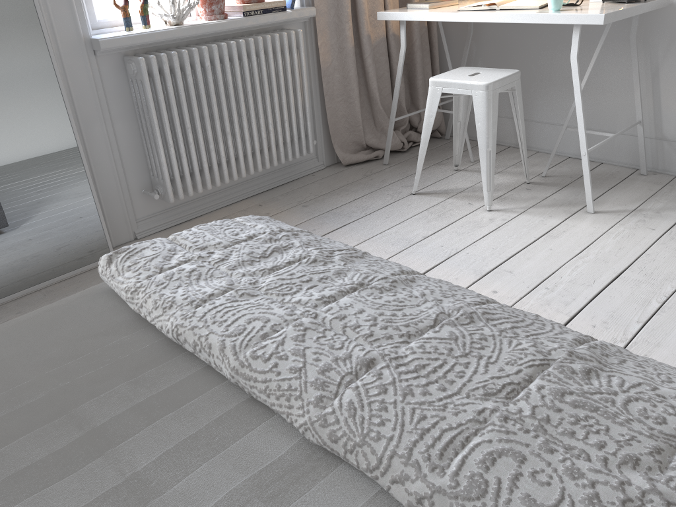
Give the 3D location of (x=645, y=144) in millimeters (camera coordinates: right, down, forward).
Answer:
(1470, -510, 2800)

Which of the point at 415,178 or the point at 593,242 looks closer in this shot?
the point at 593,242

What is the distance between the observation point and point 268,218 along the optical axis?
1.19 meters

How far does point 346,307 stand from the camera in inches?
31.0

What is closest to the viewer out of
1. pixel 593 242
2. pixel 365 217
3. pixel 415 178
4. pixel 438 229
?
pixel 593 242

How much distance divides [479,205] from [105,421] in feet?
7.02

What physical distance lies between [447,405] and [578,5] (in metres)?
2.31

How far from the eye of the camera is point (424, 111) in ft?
11.0

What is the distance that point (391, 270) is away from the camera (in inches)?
35.7

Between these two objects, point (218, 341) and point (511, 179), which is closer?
point (218, 341)

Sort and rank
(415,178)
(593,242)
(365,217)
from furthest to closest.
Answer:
(415,178), (365,217), (593,242)

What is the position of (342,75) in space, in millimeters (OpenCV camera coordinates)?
(25, -904, 3008)

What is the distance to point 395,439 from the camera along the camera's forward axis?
57 cm

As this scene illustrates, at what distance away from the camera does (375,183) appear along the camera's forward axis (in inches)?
116

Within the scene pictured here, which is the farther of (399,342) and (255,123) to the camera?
(255,123)

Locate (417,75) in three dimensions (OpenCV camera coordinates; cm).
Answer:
(44, -98, 325)

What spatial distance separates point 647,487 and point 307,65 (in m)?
2.75

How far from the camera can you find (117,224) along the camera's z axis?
246 centimetres

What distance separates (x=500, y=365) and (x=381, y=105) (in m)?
2.61

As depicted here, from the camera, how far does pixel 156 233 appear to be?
257 centimetres

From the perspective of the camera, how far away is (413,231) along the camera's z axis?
7.88ft

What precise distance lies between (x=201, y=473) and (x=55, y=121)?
1870 mm

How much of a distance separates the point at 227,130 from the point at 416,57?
123 centimetres
